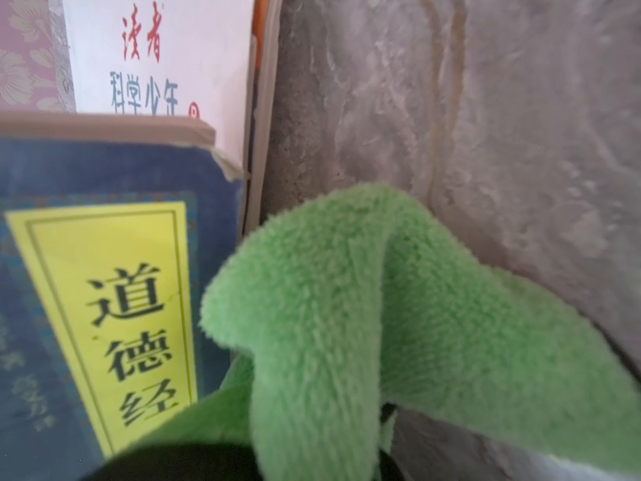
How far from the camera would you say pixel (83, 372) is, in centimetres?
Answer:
Approximately 7.4 centimetres.
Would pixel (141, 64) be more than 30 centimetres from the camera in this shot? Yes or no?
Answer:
No.
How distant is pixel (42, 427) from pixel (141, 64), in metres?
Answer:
Approximately 0.170 metres.
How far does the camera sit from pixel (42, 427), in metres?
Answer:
Approximately 0.076 metres.
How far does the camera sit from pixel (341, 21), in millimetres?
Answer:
Approximately 98 millimetres.
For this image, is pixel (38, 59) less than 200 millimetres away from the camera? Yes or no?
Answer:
No.
